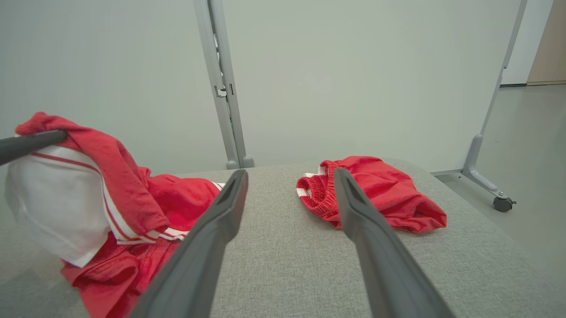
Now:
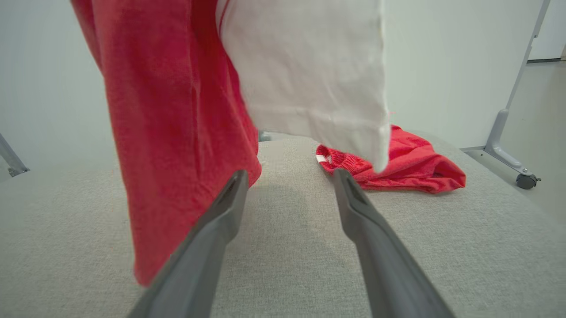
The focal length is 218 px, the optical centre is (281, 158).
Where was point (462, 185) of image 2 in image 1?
[443, 225]
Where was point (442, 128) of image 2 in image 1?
[422, 152]
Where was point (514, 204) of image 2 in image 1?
[494, 244]
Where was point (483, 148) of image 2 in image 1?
[460, 171]
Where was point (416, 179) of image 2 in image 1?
[397, 219]
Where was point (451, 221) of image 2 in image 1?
[433, 266]
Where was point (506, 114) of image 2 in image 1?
[480, 139]
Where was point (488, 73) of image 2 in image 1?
[462, 101]
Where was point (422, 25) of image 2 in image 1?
[400, 56]
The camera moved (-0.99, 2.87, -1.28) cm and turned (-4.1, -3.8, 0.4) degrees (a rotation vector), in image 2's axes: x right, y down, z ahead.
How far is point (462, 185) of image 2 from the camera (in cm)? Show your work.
Same point in image 1: (443, 225)
Lens distortion: small
With the camera's turn undone = (443, 225) rotated by (4.1, 3.8, -0.4) degrees = (464, 210)
Shift in y = 210 − 185 = 25 px
Pixels from centre = 210 − 158 = 52 px
Depth = (focal length × move down − pixels from centre × move ahead) ÷ shift = (218 × 2.87 − 52 × (-1.28)) ÷ 25 = (625.66 − (-66.56)) ÷ 25 = 692.22 ÷ 25 = 27.7 cm
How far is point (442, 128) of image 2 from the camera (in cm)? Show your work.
Same point in image 1: (422, 152)
Lens distortion: small
With the camera's turn undone = (422, 152) rotated by (4.1, 3.8, -0.4) degrees = (444, 135)
Shift in y = 135 − 128 = 7 px, too small to triangulate
Estimated depth ≈ 81.9 cm
